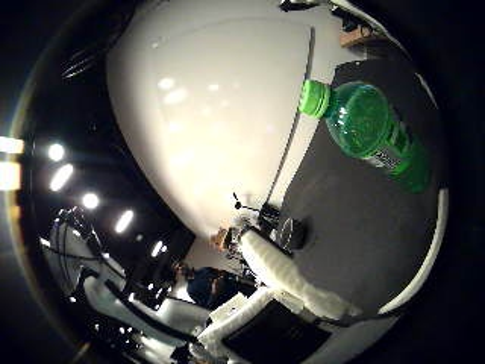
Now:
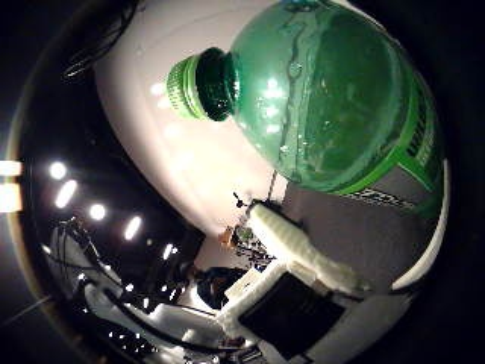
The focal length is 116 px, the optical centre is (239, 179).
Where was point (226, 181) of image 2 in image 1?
[226, 181]
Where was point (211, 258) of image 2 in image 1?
[201, 258]
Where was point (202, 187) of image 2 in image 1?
[200, 185]
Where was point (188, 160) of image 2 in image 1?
[190, 157]
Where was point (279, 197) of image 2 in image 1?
[278, 201]
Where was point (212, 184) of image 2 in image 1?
[211, 183]
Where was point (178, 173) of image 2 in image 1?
[176, 170]
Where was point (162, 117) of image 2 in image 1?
[170, 111]
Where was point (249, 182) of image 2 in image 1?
[249, 184]
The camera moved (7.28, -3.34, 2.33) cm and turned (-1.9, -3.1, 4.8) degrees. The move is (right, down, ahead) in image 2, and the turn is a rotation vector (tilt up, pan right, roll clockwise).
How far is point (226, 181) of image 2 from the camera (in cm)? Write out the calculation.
Same point in image 1: (226, 181)
Lens distortion: small
With the camera's turn undone = (226, 181) rotated by (1.9, 3.1, -4.8) degrees = (232, 178)
Shift in x = 232 - 226 = 6 px, too small to triangulate
Depth ≈ 146.0 cm
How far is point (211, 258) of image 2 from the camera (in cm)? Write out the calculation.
Same point in image 1: (201, 258)
Lens distortion: too large to triangulate
Depth ≈ 473.3 cm
